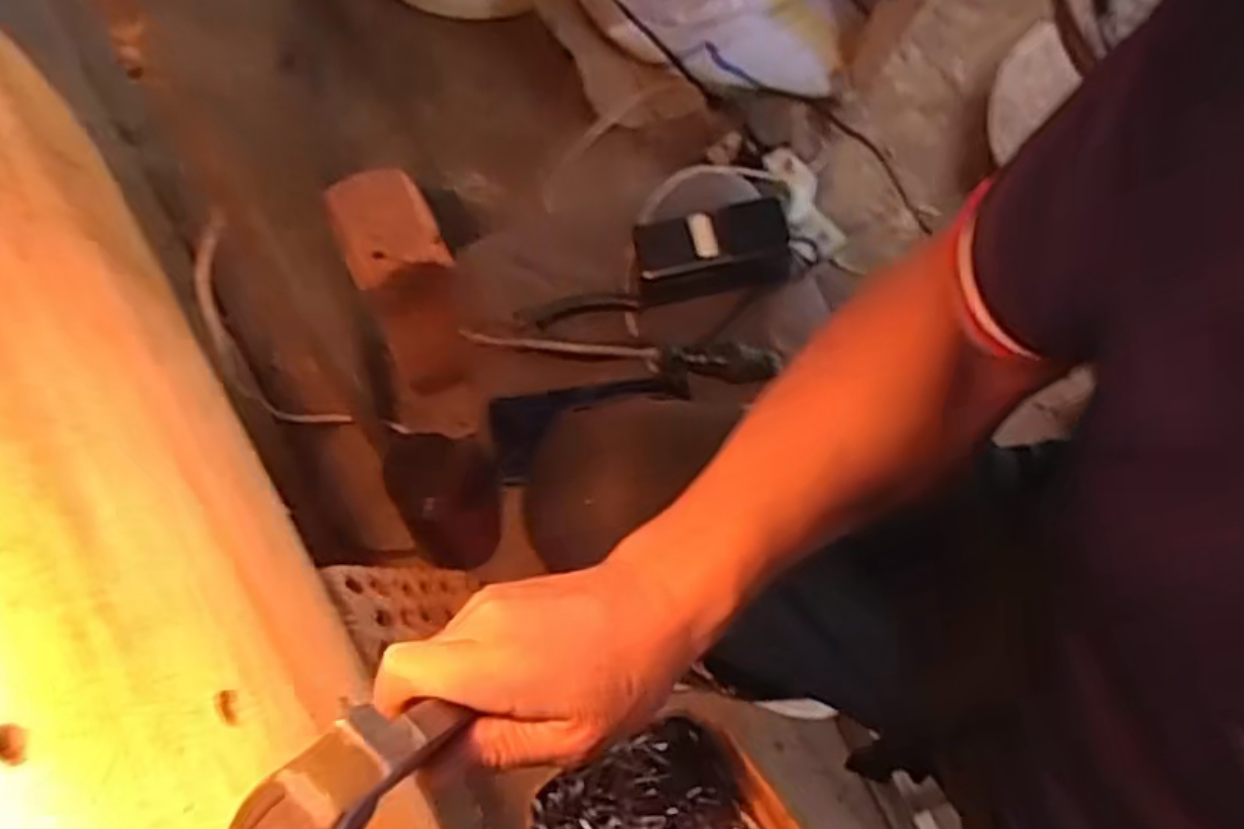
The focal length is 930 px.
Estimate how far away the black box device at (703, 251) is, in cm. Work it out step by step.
Opposite edges: (633, 264), (790, 236)
Actual size ~ 13.3 cm
Size in pixels = sqrt((790 - 633)**2 + (264 - 236)**2) = 159 px
Distance = focal length * actual size / size in pixels = 930 * 13.3 / 159 = 77.8 cm
